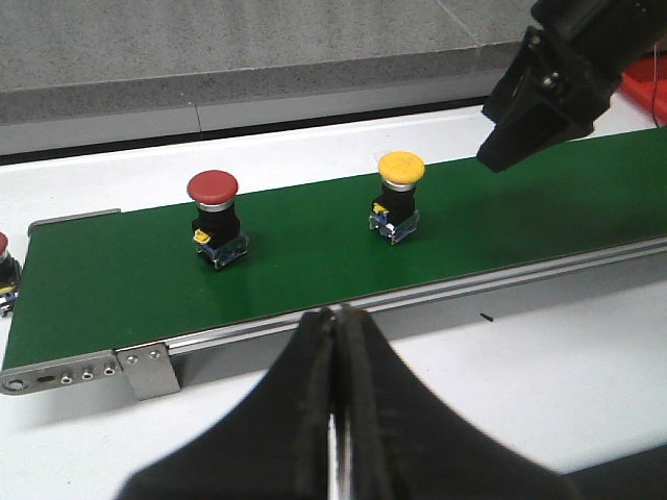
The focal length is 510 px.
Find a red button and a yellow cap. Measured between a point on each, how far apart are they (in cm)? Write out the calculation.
Red button: pixel (212, 186), depth ≈ 38.1 cm
Yellow cap: pixel (401, 167), depth ≈ 40.5 cm
Offset in the image plane ≈ 14.6 cm
Depth offset = 40.5 - 38.1 = 2.4 cm
Straight-line distance = √(offset in the image plane² + depth offset²) = √(14.6² + 2.4²) = 14.8 cm
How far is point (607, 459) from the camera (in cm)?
38.7
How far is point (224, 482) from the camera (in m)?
0.057
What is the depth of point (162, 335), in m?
0.375
